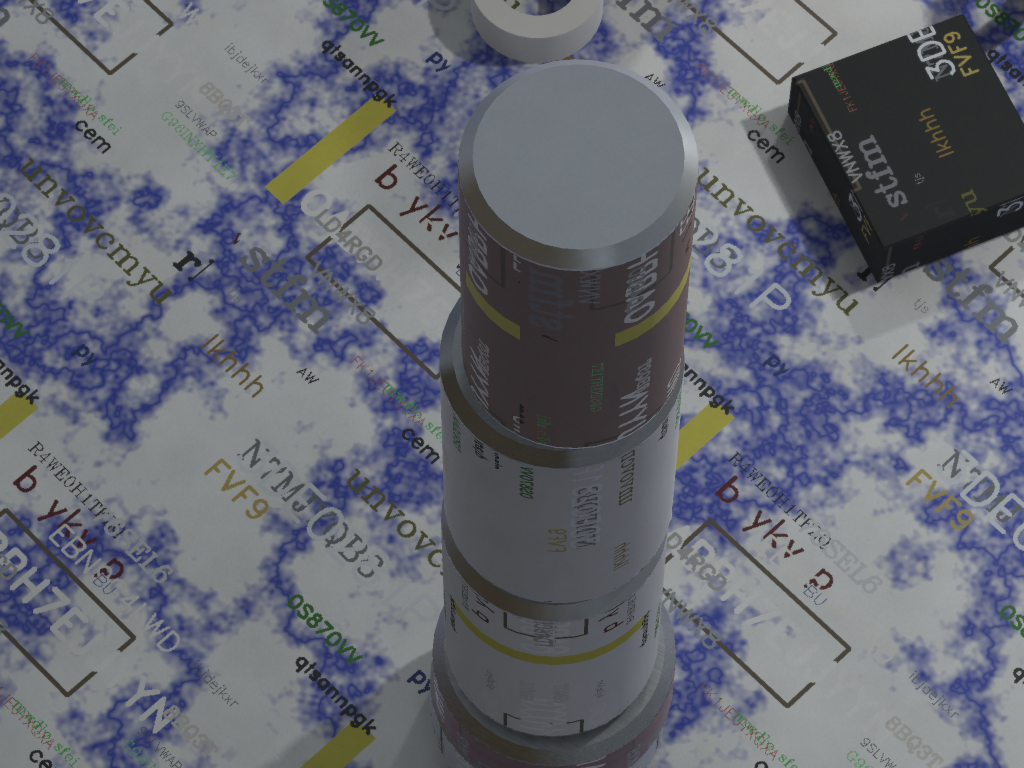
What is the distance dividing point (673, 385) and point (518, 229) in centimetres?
12.3

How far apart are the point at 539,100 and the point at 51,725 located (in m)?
0.448

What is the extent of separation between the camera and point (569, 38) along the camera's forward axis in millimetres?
1592

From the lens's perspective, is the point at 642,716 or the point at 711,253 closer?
the point at 642,716

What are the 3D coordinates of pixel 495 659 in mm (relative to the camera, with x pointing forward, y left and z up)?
(1350, 5, -91)

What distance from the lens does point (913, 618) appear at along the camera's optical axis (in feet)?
4.915

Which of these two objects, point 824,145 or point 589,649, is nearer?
point 589,649

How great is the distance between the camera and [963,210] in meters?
1.541

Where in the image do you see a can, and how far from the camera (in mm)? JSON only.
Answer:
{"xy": [575, 251], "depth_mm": 1099}

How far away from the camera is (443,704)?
141.9 centimetres

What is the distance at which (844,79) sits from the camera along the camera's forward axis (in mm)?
1567

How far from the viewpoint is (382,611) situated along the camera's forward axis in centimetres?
149.9

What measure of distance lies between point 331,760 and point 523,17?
31.1 cm

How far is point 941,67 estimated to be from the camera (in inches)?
61.77

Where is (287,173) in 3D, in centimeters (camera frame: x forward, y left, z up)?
(158.0, 8.7, 8.2)

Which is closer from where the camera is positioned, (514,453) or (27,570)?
(514,453)

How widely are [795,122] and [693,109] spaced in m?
0.040

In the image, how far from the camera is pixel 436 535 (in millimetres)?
1513
